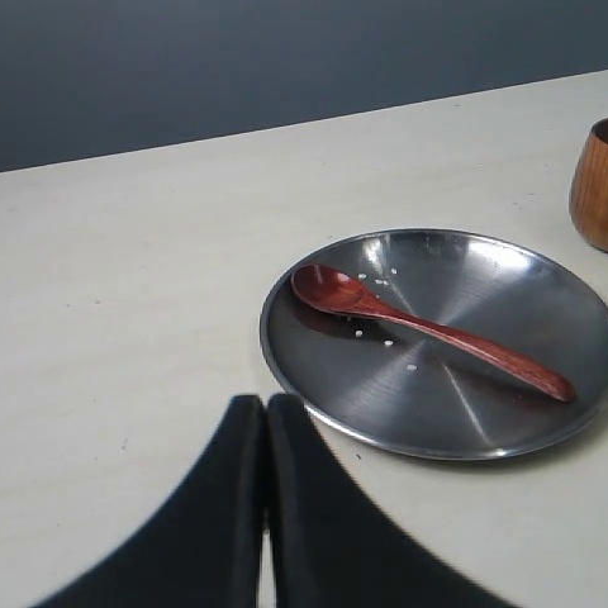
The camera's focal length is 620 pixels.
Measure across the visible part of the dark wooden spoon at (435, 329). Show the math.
Physical span: about 17.0 cm
Edge pixels: (292, 276), (566, 379)
Span in the image = sqrt((566 - 292)^2 + (379 - 276)^2) = 293 px
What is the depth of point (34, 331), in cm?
42.4
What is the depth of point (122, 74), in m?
0.909
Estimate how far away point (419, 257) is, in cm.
43.8
